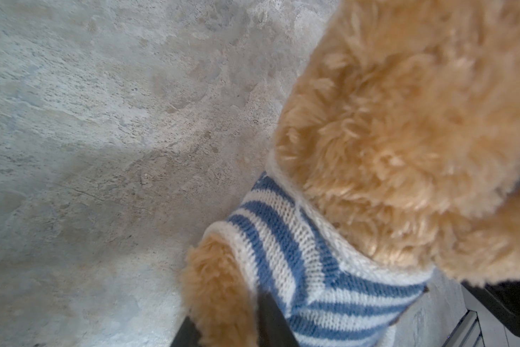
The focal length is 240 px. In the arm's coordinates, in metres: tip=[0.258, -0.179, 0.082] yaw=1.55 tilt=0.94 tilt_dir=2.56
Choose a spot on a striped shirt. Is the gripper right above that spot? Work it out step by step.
Striped shirt: pixel (340, 298)
Going straight down, the gripper lands at: (160, 283)
Gap right in the picture: about 0.035 m
Gap up in the picture: about 0.003 m
Picture right, in the arm's axes = (cos(yaw), sin(yaw)) = (cos(1.55), sin(1.55)) = (0.021, 1.000)
Picture up, in the arm's axes = (-sin(yaw), cos(yaw)) = (-1.000, 0.021)
Move = gap right * picture right + gap up * picture up = 0.035 * (0.021, 1.000) + 0.003 * (-1.000, 0.021) = (-0.002, 0.035) m
New position = tip + move = (0.258, -0.179) + (-0.002, 0.035) = (0.256, -0.144) m
Length of the move = sqrt((-0.002)^2 + 0.035^2) = 0.035 m
Lined up (within 0.02 m)? 0.035 >= 0.02, so no
